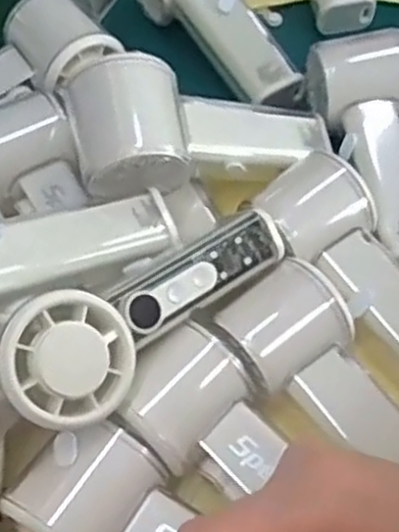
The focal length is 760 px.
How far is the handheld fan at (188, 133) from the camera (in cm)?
42.0
